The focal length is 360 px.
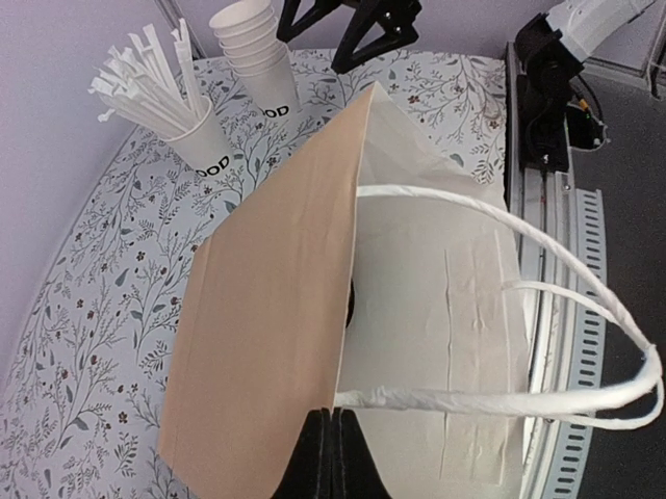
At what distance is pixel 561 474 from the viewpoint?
0.789 ft

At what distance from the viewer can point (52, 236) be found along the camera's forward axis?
0.539 m

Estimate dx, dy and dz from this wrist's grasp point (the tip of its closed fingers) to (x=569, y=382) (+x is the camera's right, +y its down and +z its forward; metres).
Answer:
(0.239, 0.086, 0.187)

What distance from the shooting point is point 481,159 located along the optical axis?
427mm

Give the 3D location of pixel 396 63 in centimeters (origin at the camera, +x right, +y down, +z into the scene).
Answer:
(11.6, -31.4, 55.5)

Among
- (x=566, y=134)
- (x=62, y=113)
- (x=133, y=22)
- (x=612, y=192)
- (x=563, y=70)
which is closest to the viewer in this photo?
(x=563, y=70)

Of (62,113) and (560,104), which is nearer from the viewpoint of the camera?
(560,104)

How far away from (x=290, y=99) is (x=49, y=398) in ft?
2.005

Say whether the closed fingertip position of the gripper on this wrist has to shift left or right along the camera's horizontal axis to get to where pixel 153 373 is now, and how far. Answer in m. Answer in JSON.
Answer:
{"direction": "left", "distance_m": 0.221}

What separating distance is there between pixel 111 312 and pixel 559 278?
0.582 metres

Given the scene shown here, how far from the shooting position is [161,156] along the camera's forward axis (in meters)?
0.580

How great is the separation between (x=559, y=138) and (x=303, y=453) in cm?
50.1

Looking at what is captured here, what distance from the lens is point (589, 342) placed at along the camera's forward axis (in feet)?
0.958

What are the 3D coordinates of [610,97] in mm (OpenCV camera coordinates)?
(465, -245, 426)

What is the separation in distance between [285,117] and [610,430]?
60.1 centimetres

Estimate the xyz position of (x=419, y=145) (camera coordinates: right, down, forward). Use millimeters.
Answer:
(49, -54, 185)

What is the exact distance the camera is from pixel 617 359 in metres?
0.274

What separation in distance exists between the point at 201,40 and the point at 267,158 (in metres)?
0.514

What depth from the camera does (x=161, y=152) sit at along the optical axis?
0.585 meters

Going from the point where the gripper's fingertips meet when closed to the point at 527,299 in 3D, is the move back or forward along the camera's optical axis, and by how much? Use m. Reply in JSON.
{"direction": "forward", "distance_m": 0.236}

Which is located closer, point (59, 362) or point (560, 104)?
point (560, 104)

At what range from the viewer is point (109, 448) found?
1.142 feet

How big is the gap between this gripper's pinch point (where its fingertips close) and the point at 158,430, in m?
0.369

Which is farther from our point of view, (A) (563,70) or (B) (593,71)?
(B) (593,71)

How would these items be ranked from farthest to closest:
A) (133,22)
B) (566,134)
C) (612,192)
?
(133,22), (566,134), (612,192)

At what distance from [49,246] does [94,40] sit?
0.418 meters

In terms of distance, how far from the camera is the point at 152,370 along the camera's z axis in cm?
38.9
